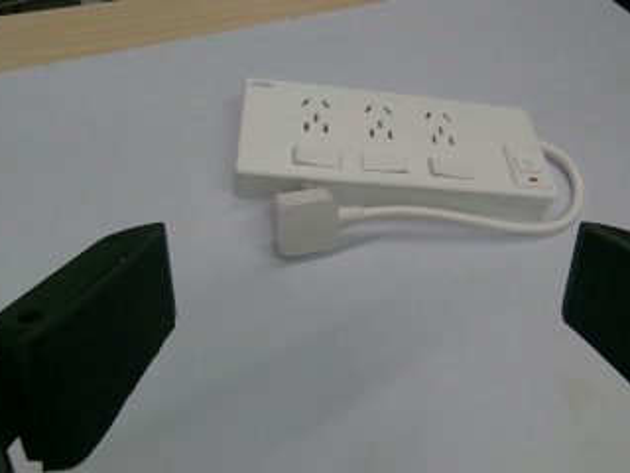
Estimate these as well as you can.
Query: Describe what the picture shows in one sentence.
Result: A white power strip with three outlets and switches rests on a light tabletop, its plug lying in front of it, with dark gripper fingers at the left and right edges.
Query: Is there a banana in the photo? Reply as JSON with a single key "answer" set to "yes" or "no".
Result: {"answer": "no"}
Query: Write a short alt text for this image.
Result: A white power strip with its cord and plug lies on a pale surface between two dark gripper fingers.
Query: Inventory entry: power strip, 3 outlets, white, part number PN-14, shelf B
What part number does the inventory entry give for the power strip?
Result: Part number PN-14
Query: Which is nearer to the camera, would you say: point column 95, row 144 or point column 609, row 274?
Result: point column 609, row 274
